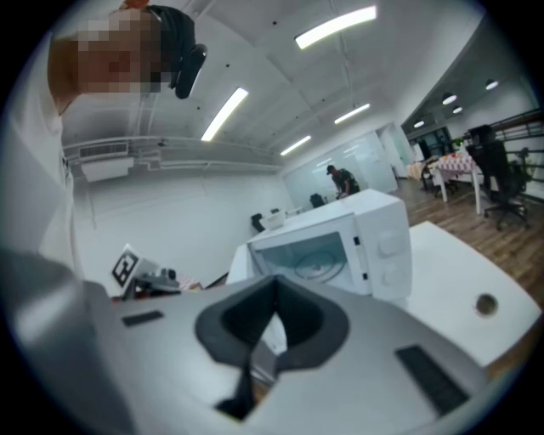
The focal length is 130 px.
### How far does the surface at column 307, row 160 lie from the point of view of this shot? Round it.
5.2 metres

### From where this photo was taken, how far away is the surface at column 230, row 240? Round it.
3.3 metres

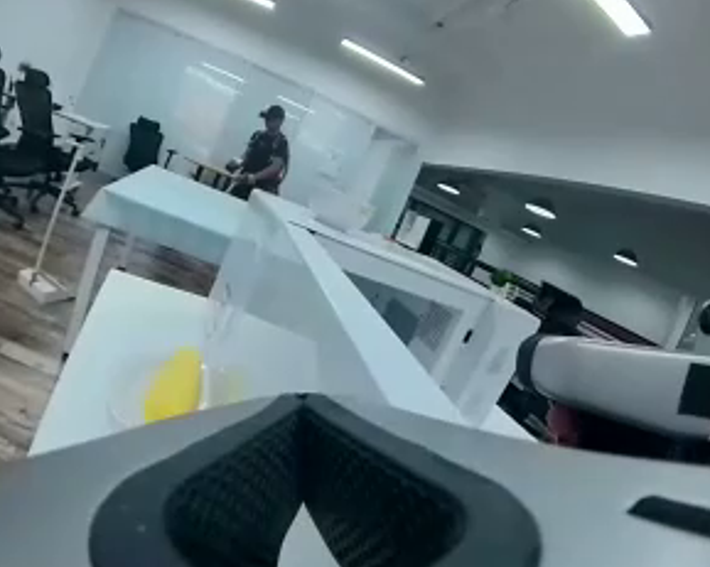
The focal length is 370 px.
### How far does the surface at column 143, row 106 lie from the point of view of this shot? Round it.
4.3 metres

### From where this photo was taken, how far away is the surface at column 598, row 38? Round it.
3.1 metres

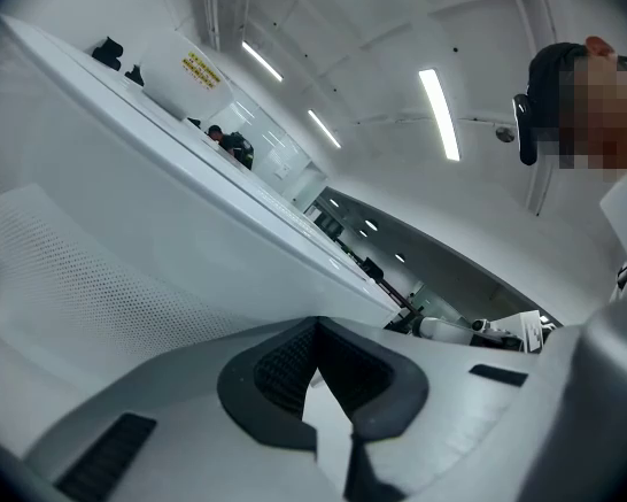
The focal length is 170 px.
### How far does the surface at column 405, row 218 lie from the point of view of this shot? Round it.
3.4 metres

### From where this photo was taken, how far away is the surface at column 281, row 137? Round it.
4.4 metres

